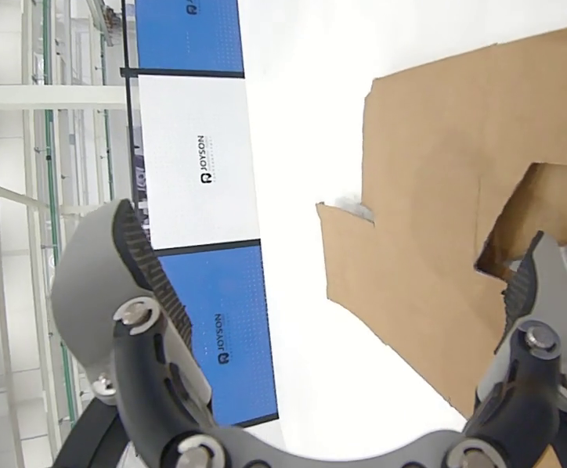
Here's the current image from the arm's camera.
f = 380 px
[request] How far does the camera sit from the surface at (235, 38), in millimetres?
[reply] 3245
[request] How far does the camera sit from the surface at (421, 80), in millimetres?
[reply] 170
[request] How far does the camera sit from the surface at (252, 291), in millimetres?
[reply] 3094
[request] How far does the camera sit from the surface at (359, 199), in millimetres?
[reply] 257
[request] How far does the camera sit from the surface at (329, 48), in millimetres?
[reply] 281
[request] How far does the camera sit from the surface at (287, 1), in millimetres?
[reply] 378
